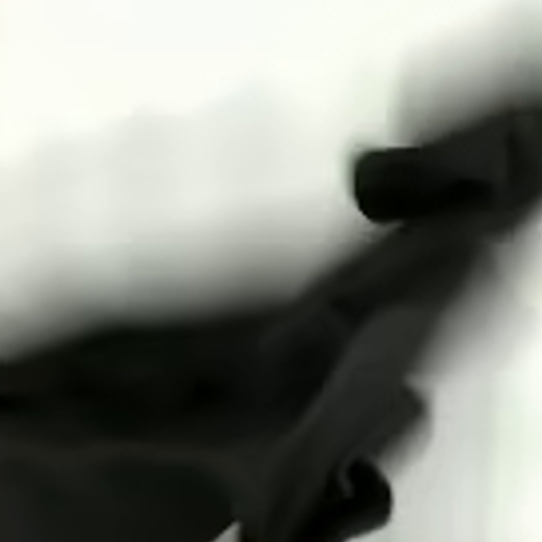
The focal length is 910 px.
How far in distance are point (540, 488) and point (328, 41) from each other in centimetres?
24.2

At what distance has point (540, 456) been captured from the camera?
400 mm

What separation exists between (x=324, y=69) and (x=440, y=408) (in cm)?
18.0

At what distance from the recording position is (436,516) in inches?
16.53

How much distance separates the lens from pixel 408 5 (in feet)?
1.509

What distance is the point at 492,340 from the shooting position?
41.7 centimetres

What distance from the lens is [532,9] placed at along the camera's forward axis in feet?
1.415

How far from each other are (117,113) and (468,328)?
0.758ft

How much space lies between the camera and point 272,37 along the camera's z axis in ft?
1.603

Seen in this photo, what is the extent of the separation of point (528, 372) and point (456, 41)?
0.522ft

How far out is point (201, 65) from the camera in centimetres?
50.3

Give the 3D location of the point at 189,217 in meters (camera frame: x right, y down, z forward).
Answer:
(-0.042, -0.028, 0.475)

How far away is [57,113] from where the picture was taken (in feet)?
1.757

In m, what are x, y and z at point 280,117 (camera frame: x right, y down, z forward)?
(0.005, -0.078, 0.474)

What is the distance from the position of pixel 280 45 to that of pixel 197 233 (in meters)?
0.107

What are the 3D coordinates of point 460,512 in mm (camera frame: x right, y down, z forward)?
(88, 111, 414)

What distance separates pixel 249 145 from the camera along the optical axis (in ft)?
1.566

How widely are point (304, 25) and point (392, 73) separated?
5.8cm
